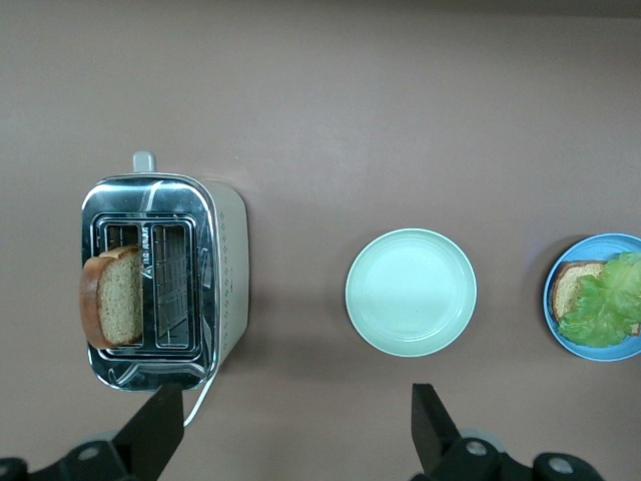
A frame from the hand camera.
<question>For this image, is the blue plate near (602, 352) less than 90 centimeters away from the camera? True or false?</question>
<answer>true</answer>
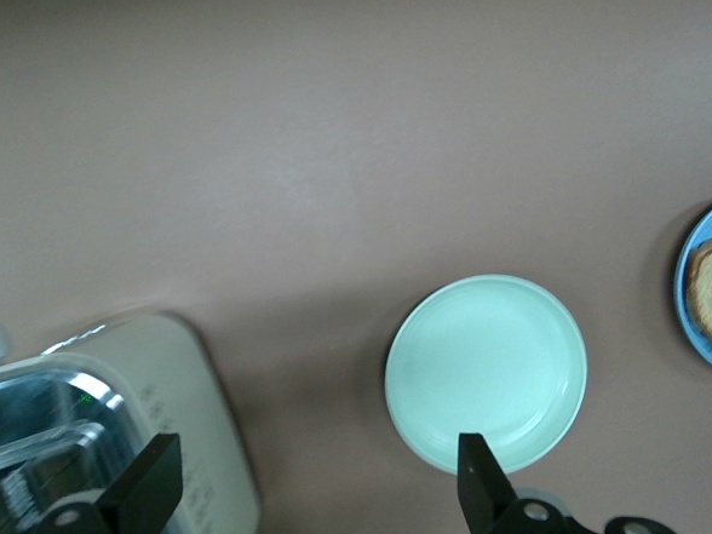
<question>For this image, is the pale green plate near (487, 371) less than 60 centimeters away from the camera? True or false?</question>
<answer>true</answer>
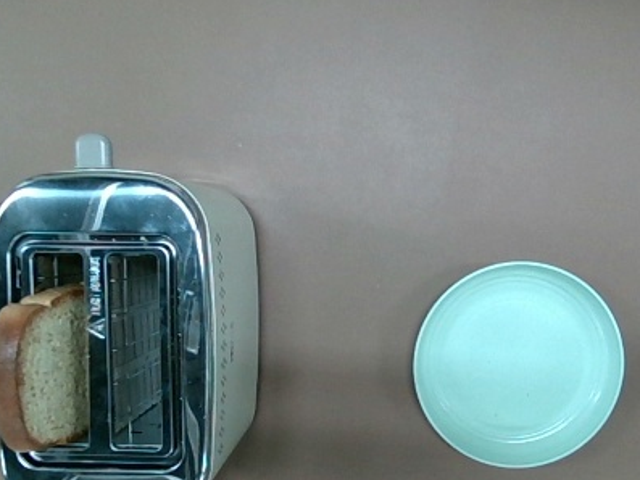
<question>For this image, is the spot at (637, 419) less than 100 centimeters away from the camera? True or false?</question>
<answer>true</answer>
